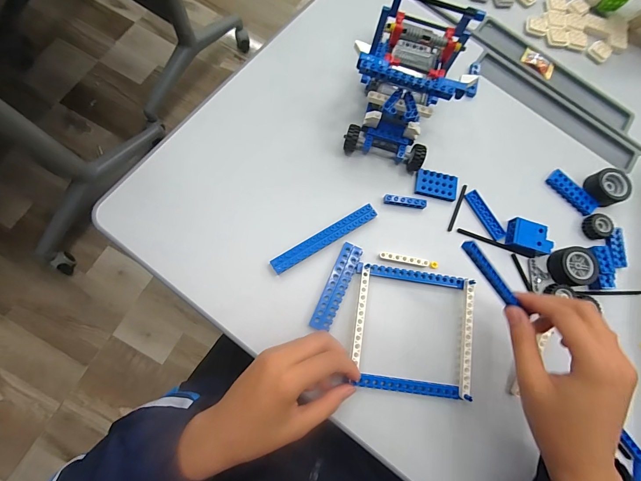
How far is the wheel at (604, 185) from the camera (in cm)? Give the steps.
Opposite edges: (590, 195), (628, 177)
True span ~ 5.2 cm
Span in pixels = sqrt((628 - 590)**2 + (195 - 177)**2) = 42 px
Focal length ~ 310 px
Distance from the camera = focal length * true span / span in pixels = 310 * 5.2 / 42 = 38.4 cm
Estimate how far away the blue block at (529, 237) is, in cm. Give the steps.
Opposite edges: (506, 231), (553, 246)
True span ~ 5.7 cm
Span in pixels = sqrt((553 - 506)**2 + (246 - 231)**2) = 49 px
Distance from the camera = focal length * true span / span in pixels = 310 * 5.7 / 49 = 36.1 cm
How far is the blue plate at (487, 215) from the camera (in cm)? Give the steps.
Opposite edges: (468, 192), (502, 240)
True span ~ 6.9 cm
Span in pixels = sqrt((502 - 468)**2 + (240 - 192)**2) = 59 px
Distance from the camera = focal length * true span / span in pixels = 310 * 6.9 / 59 = 36.3 cm
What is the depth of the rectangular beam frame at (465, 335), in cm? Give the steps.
Opposite edges: (411, 269), (411, 393)
True span ~ 12.8 cm
Span in pixels = 393 - 269 = 124 px
Distance from the camera = focal length * true span / span in pixels = 310 * 12.8 / 124 = 32.0 cm
